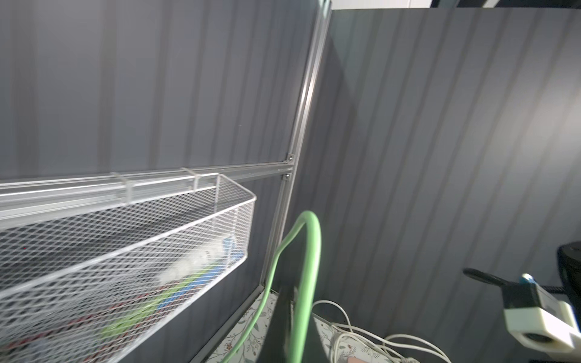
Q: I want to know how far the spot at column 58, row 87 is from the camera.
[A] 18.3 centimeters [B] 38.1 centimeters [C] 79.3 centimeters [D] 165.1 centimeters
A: [A] 18.3 centimeters
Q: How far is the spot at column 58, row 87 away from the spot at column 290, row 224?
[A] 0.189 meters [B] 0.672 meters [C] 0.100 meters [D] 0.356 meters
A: [B] 0.672 meters
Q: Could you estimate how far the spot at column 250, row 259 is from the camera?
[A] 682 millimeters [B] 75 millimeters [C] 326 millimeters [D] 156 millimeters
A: [A] 682 millimeters
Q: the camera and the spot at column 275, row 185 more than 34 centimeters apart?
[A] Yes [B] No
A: [A] Yes
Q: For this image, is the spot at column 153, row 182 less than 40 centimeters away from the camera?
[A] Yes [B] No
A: [A] Yes
